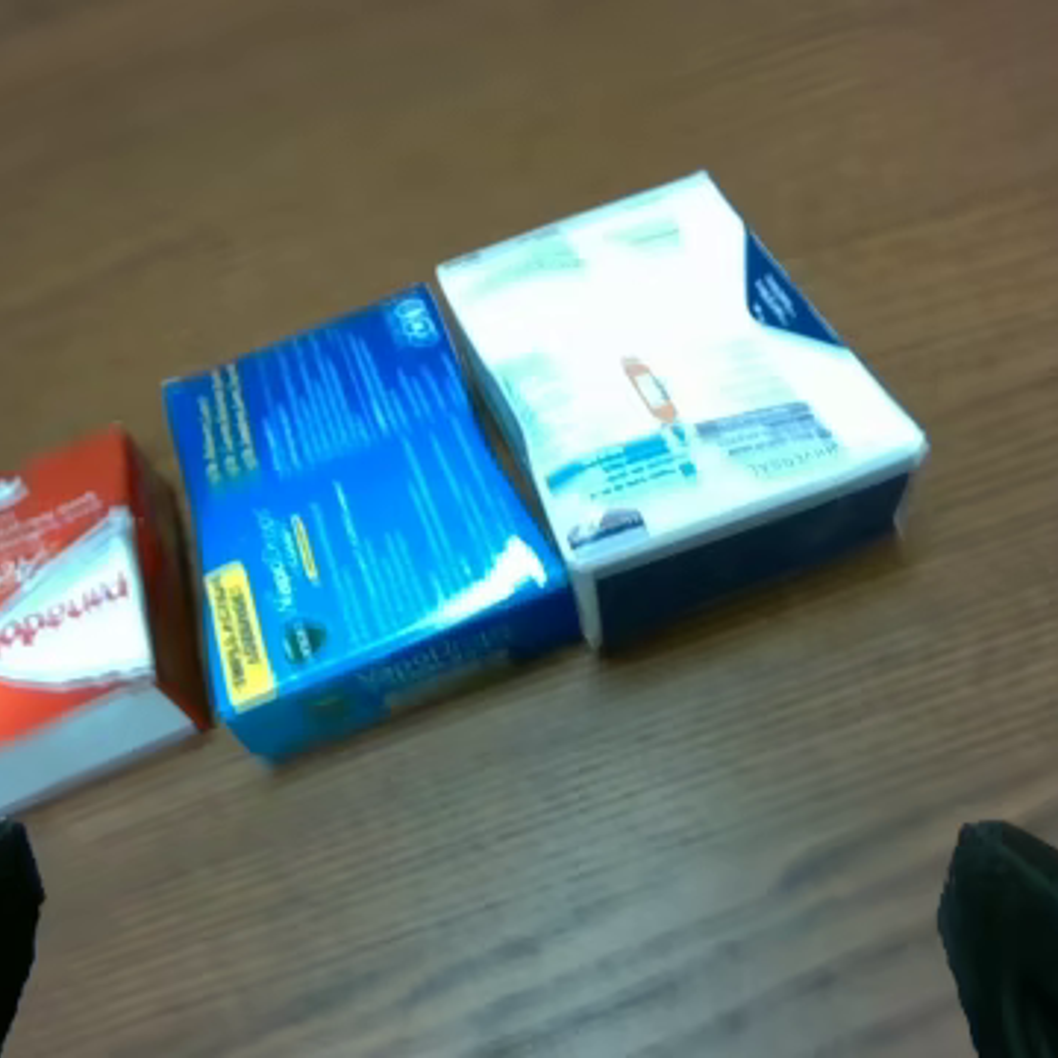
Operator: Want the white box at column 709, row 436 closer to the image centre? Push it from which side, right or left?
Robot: Right.
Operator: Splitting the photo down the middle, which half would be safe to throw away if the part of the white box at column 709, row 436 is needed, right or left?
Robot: Left.
